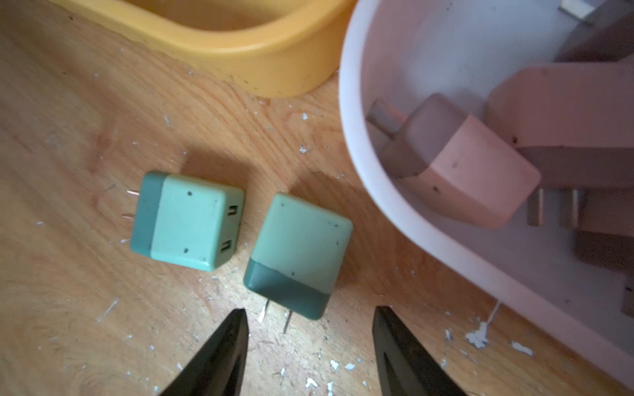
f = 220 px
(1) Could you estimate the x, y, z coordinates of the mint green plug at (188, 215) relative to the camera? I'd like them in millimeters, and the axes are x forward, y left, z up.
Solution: (108, 59, -10)
